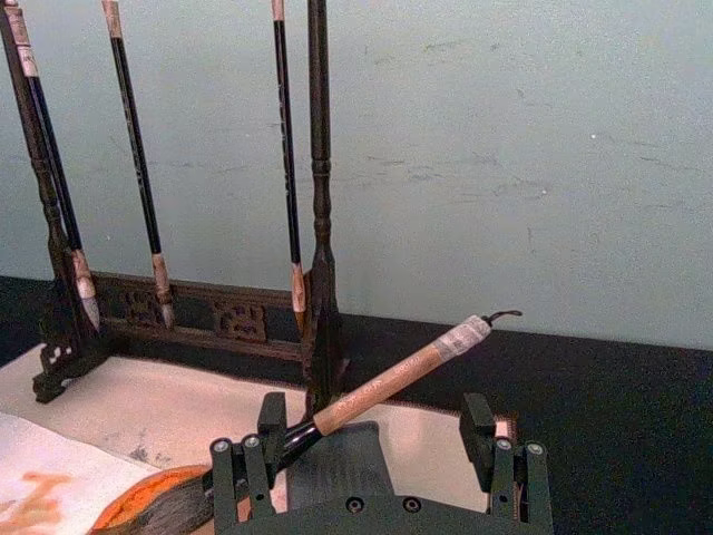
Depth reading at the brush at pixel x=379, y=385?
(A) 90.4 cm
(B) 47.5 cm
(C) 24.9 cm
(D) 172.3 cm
C
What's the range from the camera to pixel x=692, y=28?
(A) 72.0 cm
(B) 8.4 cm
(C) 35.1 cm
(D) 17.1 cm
C
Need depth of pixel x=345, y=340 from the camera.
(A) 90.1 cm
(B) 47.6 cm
B
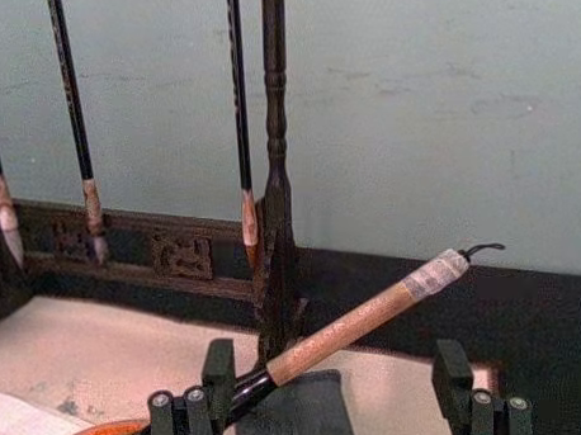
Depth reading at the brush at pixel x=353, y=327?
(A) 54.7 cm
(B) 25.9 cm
B
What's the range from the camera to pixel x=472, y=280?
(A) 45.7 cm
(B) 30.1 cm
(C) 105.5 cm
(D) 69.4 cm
A
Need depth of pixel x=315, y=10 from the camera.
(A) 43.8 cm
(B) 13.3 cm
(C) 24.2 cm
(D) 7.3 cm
A
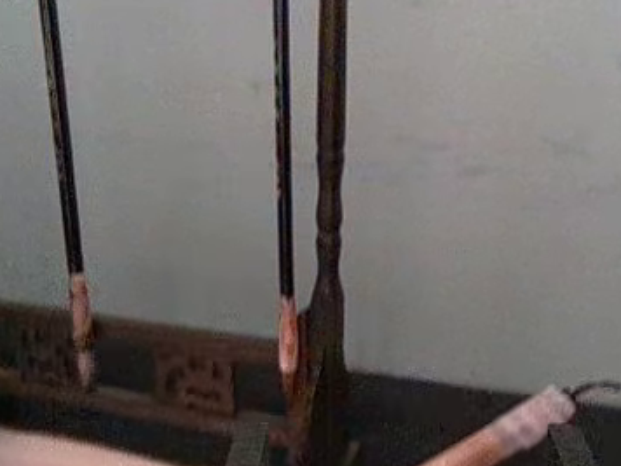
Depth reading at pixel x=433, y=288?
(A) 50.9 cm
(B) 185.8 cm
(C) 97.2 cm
A
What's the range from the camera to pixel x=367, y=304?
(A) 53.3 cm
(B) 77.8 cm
A
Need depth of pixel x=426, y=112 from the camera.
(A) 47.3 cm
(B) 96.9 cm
A
